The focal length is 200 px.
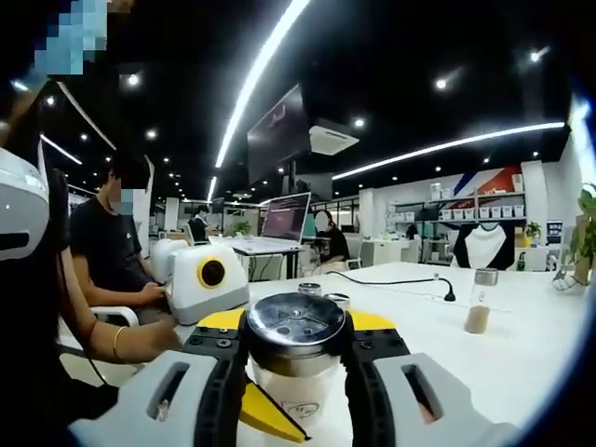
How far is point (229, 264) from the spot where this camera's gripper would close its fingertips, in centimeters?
8.1

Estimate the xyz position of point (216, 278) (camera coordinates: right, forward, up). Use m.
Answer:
(-0.067, 0.153, -0.047)

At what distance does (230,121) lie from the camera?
2613 mm

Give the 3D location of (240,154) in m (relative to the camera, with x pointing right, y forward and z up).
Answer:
(-1.345, 4.445, 1.693)

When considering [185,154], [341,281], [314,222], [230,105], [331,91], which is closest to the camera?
[341,281]

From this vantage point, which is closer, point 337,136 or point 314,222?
point 314,222

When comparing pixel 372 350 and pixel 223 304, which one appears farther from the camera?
pixel 223 304

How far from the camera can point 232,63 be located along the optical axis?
1.706 meters

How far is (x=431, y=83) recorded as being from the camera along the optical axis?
1.678 m

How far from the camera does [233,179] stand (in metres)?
5.582

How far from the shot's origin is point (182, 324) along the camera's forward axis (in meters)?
0.133

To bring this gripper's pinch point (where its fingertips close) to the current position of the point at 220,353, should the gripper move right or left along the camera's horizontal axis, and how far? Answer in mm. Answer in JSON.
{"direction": "left", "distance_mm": 43}

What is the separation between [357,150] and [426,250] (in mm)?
3061

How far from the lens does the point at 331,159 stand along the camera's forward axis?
4785 millimetres

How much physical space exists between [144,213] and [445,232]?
25.628 ft

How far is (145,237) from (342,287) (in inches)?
204.09

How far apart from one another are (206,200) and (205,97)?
3.657m

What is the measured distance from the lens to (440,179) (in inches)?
174.88

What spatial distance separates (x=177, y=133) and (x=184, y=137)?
0.720ft

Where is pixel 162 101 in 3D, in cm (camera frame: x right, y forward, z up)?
(-210.8, 210.6, 193.8)

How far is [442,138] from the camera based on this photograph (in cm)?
297.4

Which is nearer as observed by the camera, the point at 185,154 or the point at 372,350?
the point at 372,350

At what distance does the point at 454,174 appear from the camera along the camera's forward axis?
161.99 inches

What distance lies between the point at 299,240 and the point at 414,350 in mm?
660

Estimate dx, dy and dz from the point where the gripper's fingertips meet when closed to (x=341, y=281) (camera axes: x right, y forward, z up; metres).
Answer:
(0.165, 0.601, -0.171)

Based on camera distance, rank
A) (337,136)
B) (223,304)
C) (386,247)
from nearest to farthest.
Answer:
(223,304) < (337,136) < (386,247)

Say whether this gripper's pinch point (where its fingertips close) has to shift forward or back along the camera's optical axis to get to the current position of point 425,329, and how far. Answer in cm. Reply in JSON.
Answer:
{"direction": "forward", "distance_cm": 16.2}
